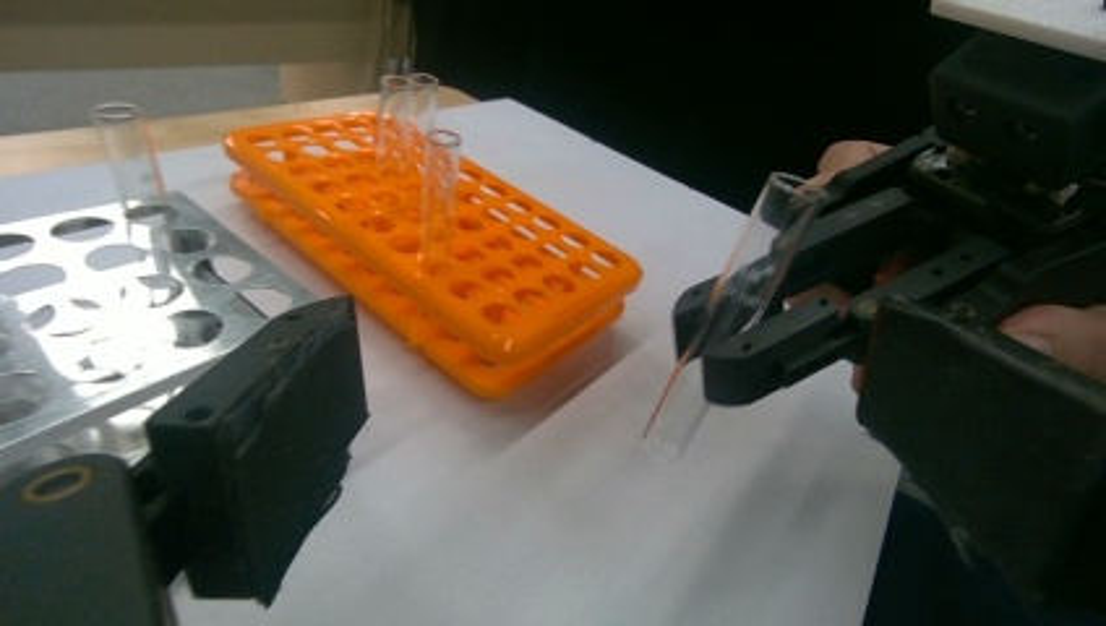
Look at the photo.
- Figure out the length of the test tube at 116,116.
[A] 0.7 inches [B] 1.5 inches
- [B]
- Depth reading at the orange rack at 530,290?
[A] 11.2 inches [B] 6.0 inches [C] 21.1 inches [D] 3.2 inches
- [A]
